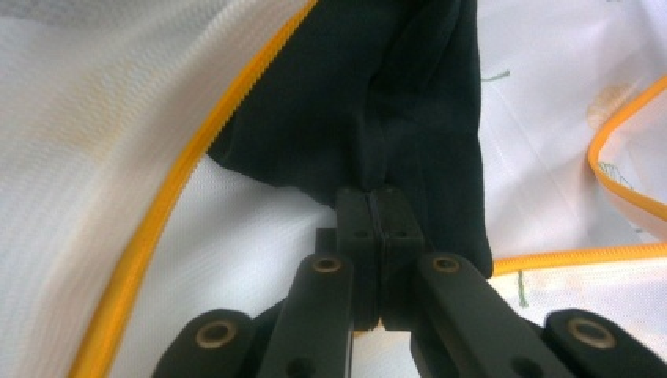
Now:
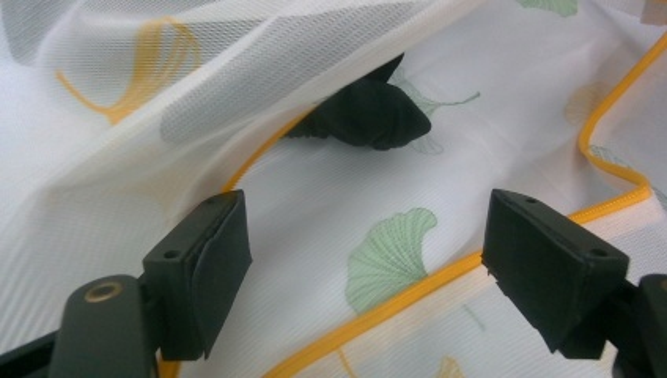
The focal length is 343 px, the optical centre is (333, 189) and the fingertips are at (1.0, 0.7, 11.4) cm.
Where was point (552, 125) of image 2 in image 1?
[572, 127]
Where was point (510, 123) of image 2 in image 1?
[532, 116]
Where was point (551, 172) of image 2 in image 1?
[563, 183]
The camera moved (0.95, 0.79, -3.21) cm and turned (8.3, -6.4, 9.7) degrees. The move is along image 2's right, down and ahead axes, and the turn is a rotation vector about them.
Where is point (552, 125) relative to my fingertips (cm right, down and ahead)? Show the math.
Same point in image 1: (572, 127)
Lens distortion: small
Corrected for the turn = (572, 127) rotated by (-8.3, 6.4, -9.7) degrees = (616, 129)
Shift in x = 616 − 552 = 64 px
Pixels from centre = 616 − 333 = 283 px
Depth = (focal length × move right − pixels from centre × move ahead) / shift = (343 × 0.95 − 283 × (-3.21)) / 64 = (325.85 − (-908.43)) / 64 = 1234.28 / 64 = 19.3 cm
Right of the camera = (x − centre x) × depth / focal length = (552 − 333) × 19.3 / 343 = 12.3 cm
Down from the camera = (y − centre y) × depth / focal length = (125 − 189) × 19.3 / 343 = -3.6 cm
Offset = (right, down, depth) − fingertips = (12.3, -3.6, 19.3) − (1.0, 0.7, 11.4) = (11.3, -4.3, 7.9) cm
Between the fingers? no
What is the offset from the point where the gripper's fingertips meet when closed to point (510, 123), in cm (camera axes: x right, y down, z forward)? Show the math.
Same point in image 1: (532, 116)
Lens distortion: small
Corrected for the turn = (532, 116) rotated by (-8.3, 6.4, -9.7) degrees = (568, 126)
Shift in x = 568 − 510 = 58 px
Pixels from centre = 568 − 333 = 235 px
Depth = (focal length × move right − pixels from centre × move ahead) / shift = (343 × 0.95 − 235 × (-3.21)) / 58 = (325.85 − (-754.35)) / 58 = 1080.2 / 58 = 18.6 cm
Right of the camera = (x − centre x) × depth / focal length = (510 − 333) × 18.6 / 343 = 9.6 cm
Down from the camera = (y − centre y) × depth / focal length = (123 − 189) × 18.6 / 343 = -3.6 cm
Offset = (right, down, depth) − fingertips = (9.6, -3.6, 18.6) − (1.0, 0.7, 11.4) = (8.6, -4.3, 7.2) cm
Between the fingers? no
